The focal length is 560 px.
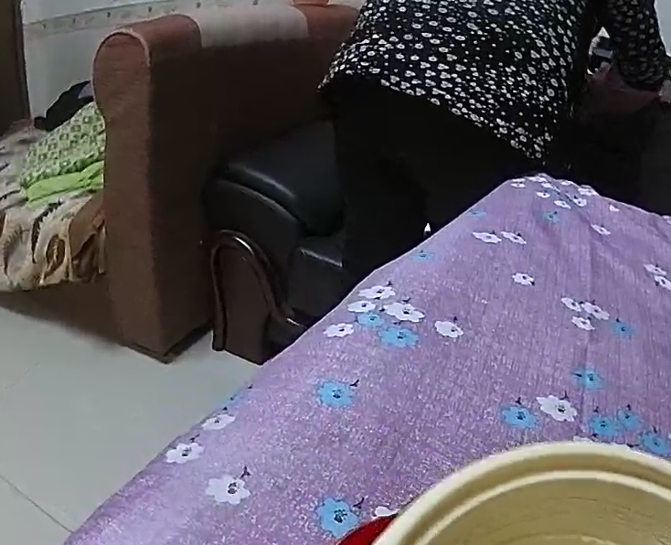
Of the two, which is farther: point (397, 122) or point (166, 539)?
point (397, 122)

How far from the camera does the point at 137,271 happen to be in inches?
55.33

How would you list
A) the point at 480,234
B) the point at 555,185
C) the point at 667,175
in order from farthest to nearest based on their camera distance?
the point at 667,175 → the point at 555,185 → the point at 480,234

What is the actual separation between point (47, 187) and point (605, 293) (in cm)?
170.0

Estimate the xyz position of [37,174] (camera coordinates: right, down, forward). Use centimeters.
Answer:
(-101.5, -39.5, 174.7)

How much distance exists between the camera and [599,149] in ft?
4.630

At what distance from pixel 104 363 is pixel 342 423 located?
1.392m

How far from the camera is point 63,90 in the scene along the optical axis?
273.6cm

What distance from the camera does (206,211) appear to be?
1462 mm

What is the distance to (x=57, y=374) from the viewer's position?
1469 mm

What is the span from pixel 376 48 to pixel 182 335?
3.404ft

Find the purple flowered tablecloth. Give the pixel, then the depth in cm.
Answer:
(454, 368), 36.6 cm

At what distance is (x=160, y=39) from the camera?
1.130 meters

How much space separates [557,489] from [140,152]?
1249 mm

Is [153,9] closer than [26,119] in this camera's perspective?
Yes

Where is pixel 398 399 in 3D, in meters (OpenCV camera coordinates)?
(0.038, 0.077, 0.334)

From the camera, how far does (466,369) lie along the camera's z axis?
0.366m

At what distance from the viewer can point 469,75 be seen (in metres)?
0.756

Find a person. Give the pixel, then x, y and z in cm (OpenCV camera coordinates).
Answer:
[491,57], at (21.4, -32.0, 75.0)
